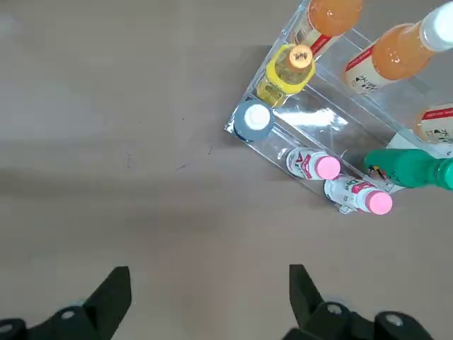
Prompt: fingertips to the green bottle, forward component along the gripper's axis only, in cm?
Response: 27.6 cm

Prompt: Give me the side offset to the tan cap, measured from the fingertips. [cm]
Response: right: 9.7 cm

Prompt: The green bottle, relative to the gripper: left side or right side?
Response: right

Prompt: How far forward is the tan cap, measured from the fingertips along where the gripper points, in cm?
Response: 19.6 cm

